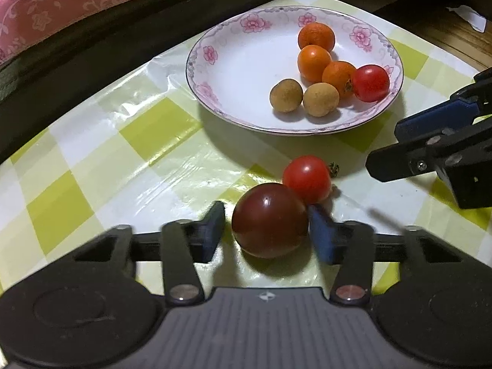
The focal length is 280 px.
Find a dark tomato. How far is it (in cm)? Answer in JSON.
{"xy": [270, 219], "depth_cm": 12.8}
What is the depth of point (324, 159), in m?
0.197
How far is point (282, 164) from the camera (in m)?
0.197
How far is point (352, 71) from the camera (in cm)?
20.8
